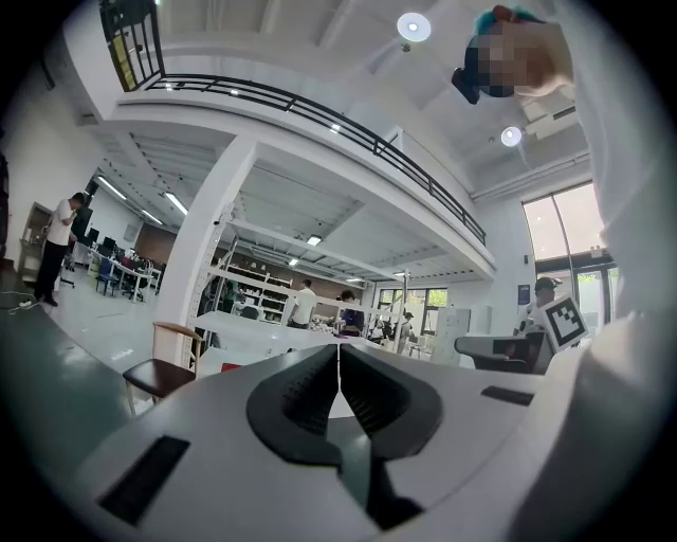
> How far does the spot at x=197, y=335 lie from the point of view of this shot?
That's 0.80 m.
> In this picture, how far from the camera is the spot at x=425, y=247?
Estimated at 3.05 m.
> Taking depth into account, what's the distance between the spot at x=460, y=193 and the spot at x=249, y=258?
Approximately 6.80 m.
> What is the depth separation between the spot at x=232, y=202 and the spot at x=200, y=167, the farther of the two?
0.68 m more distance.
